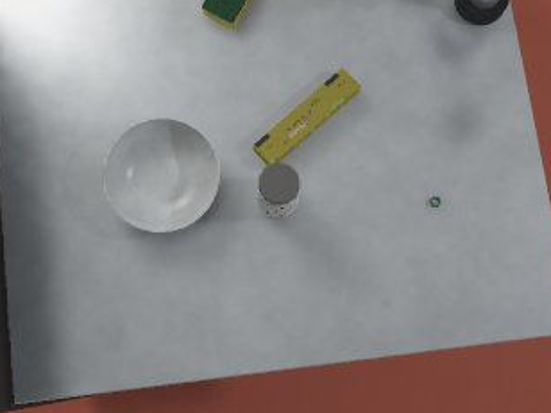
- If you stretched a string from the bowl near (161, 174) straight to pixel (288, 120), how long would it be?
- 0.22 m
- What depth would a depth sensor at the camera report for the jar near (278, 190)?
- 1.36 m
- Let me know the depth of the bowl near (161, 174).
- 1.49 m
- how far between the box near (306, 118) and pixel (496, 92)
- 0.32 m
- Tell me how far into the scene the box near (306, 118) sits, measured from the camera.
- 1.48 m
- Tell me how far into the scene pixel (455, 40) sits, measured from the camera.
- 1.54 m
